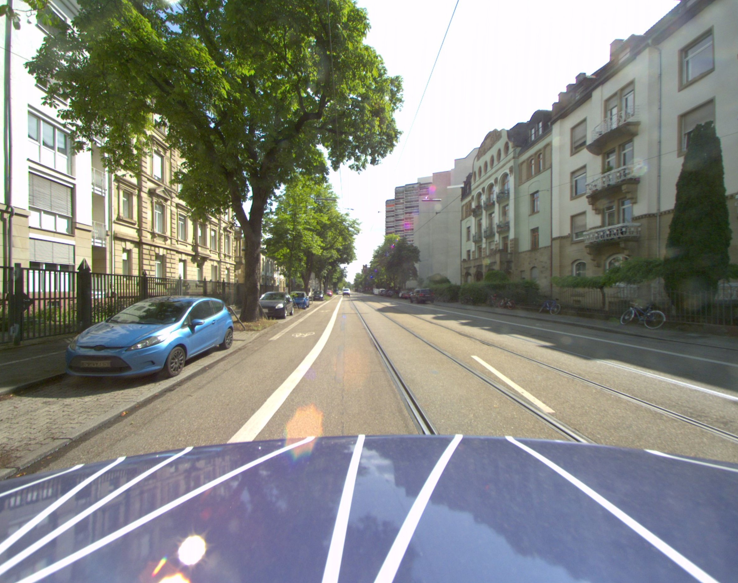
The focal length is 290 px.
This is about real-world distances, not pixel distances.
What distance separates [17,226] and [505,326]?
21.5 m

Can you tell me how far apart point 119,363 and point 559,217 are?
28958 mm

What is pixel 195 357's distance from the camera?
19.9 feet

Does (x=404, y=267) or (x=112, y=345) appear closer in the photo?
(x=112, y=345)

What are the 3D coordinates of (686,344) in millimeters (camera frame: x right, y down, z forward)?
(9839, 1642, 9184)

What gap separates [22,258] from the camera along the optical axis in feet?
39.7

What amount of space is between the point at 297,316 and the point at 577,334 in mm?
14356

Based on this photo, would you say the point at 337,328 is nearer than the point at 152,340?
No

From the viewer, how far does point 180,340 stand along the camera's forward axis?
5.51m

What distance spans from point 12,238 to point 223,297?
929 centimetres

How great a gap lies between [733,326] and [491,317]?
348 inches

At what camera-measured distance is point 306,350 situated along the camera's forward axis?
26.1ft

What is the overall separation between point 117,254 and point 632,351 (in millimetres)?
24755

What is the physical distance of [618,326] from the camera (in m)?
12.4

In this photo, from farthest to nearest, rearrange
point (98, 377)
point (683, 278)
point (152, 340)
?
point (683, 278) > point (152, 340) > point (98, 377)

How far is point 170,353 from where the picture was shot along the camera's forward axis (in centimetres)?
515

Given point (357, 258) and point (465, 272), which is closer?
point (465, 272)

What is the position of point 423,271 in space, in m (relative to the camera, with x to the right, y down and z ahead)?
(13.68, -4.93, 73.36)

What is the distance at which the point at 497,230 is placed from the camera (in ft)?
111

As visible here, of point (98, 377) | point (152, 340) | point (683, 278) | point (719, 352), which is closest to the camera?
point (98, 377)

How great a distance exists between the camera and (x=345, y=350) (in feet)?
25.6

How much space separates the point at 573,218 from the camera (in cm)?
2333

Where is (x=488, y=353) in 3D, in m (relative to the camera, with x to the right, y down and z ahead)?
(3.07, 1.59, 7.49)
